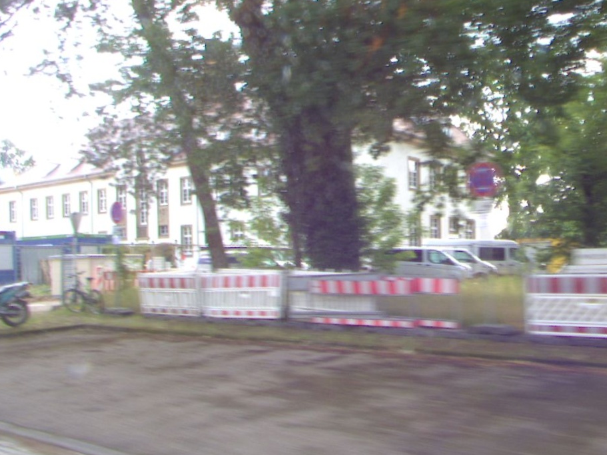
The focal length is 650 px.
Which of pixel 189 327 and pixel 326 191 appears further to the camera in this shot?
pixel 326 191

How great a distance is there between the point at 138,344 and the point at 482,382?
7.19m

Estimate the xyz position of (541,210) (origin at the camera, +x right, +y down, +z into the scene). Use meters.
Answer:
(11.90, -0.88, 31.56)

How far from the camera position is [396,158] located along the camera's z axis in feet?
141

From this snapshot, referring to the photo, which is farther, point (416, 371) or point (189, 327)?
point (189, 327)

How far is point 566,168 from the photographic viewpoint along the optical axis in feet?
88.9

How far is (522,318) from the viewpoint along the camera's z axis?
37.9 feet

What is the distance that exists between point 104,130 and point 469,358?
18.2m

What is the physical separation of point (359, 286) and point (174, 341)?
368 cm

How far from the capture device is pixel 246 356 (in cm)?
1067

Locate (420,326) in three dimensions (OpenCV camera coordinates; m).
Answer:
(2.17, 1.76, 11.94)

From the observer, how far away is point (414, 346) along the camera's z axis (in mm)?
10169

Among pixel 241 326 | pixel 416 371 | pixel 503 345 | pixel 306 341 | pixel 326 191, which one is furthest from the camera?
pixel 326 191

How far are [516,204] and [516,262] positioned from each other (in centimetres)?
476

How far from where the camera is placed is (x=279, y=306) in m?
14.2

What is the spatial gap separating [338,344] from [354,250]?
6.36 metres

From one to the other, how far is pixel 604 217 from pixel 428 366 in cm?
2170

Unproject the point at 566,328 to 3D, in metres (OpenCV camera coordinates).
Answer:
(4.14, 1.51, 9.77)

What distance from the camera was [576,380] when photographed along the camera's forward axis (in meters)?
7.54

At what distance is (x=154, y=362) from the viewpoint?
1056cm

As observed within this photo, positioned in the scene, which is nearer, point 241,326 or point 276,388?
point 276,388

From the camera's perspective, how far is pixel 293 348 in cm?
1121

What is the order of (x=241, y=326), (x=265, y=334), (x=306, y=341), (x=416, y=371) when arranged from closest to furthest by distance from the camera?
(x=416, y=371) → (x=306, y=341) → (x=265, y=334) → (x=241, y=326)
